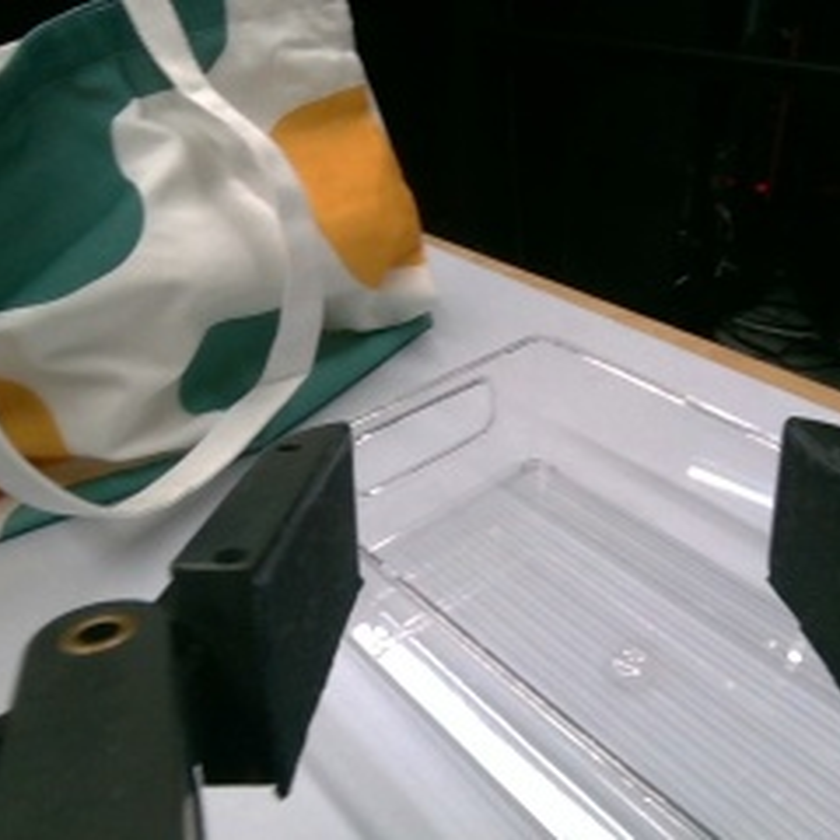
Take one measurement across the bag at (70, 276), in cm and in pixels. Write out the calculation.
True size ≈ 22.4 cm
Opposite edges: (0, 46), (143, 515)
Size in the image = √((143 - 0)² + (515 - 46)²) = 490 px
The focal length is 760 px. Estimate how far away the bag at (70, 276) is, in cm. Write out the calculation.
Depth = focal length × true size / size in the image = 760 × 22.4 / 490 = 34.7 cm
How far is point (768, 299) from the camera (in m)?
2.220
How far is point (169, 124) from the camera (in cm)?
38.6
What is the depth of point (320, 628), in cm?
8.3
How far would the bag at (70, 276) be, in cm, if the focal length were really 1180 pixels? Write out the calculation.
Depth = focal length × true size / size in the image = 1180 × 22.4 / 490 = 53.9 cm
